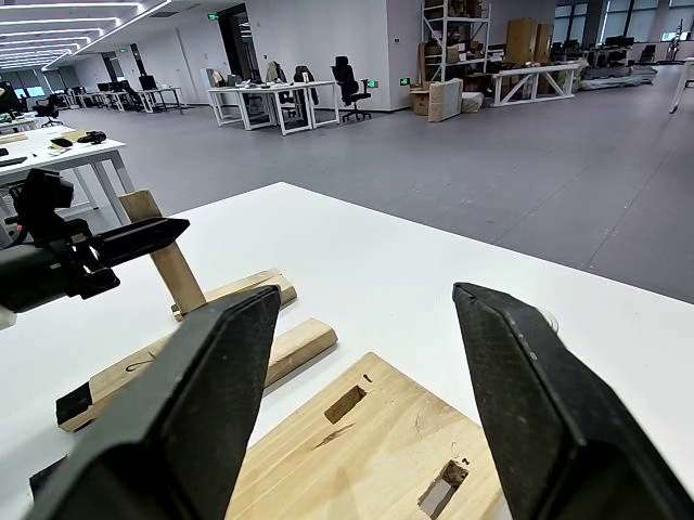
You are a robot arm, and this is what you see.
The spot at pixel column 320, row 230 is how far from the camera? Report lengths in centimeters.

About 59.2 centimeters

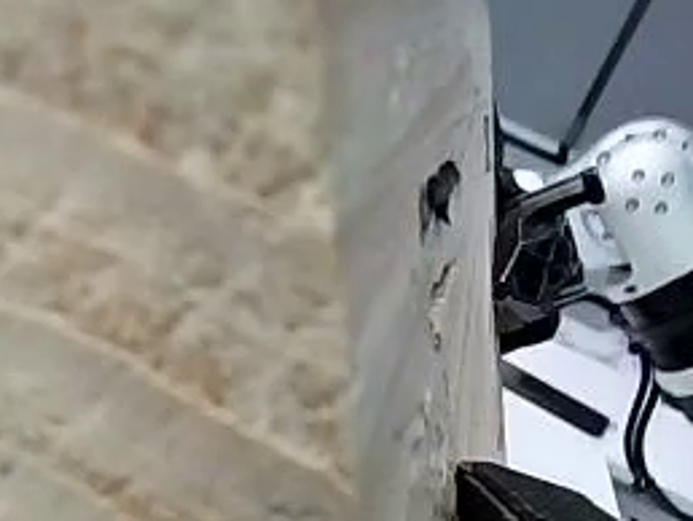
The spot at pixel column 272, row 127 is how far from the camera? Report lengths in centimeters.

About 5.1 centimeters

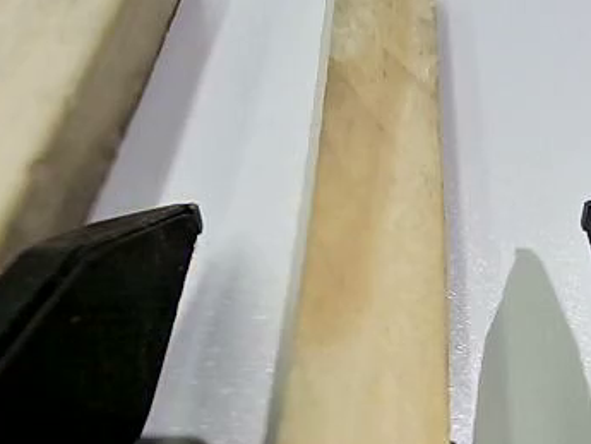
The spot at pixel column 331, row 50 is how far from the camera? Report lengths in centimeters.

About 12.1 centimeters

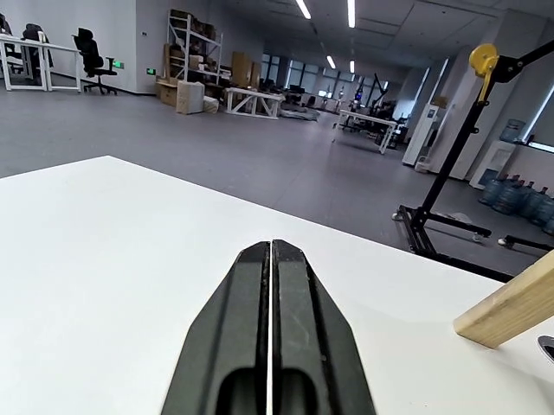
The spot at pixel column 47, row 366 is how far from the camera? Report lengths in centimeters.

About 16.6 centimeters

